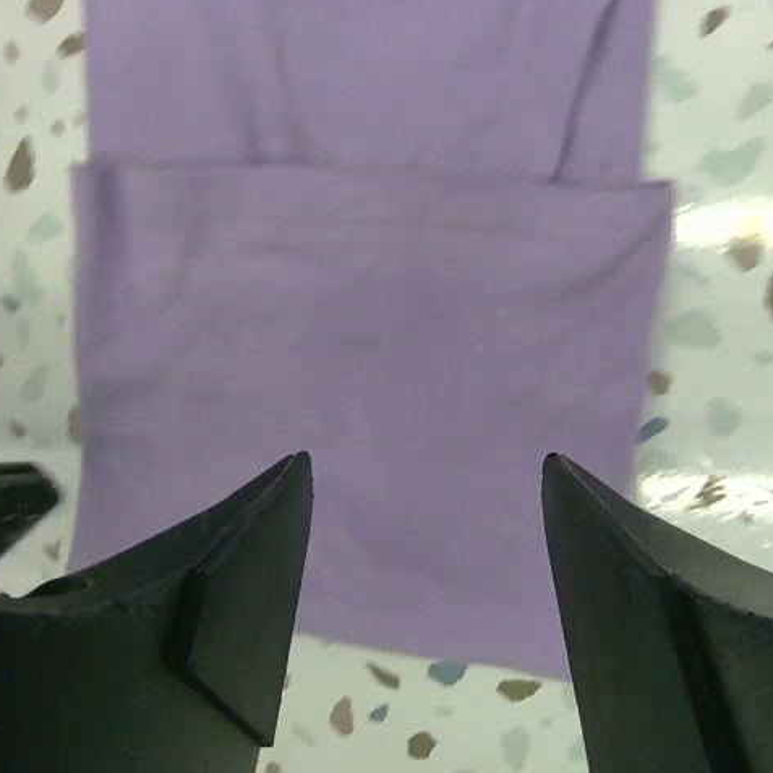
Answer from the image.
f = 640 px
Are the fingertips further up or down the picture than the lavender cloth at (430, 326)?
down
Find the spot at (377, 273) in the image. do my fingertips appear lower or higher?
lower
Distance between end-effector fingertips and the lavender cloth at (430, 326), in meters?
about 0.12 m
